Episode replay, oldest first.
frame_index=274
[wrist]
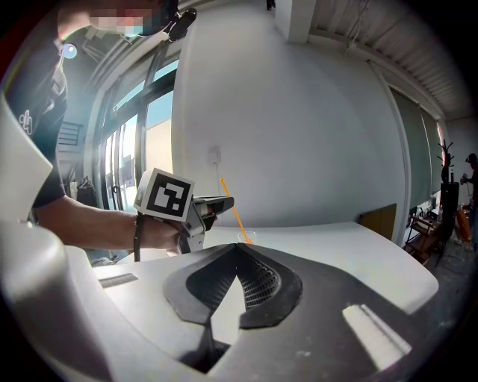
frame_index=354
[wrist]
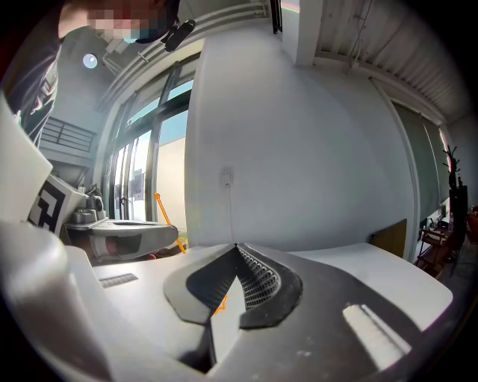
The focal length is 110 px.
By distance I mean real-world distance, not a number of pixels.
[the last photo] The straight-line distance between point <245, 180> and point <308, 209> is 46.3 cm.
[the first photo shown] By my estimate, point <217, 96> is 71.6 cm from the camera.
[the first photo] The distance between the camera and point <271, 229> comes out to 62.7 cm.
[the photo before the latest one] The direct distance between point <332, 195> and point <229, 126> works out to 85.4 cm.
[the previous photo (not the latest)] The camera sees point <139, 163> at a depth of 125.9 cm.
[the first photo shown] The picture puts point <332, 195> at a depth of 64.0 cm.
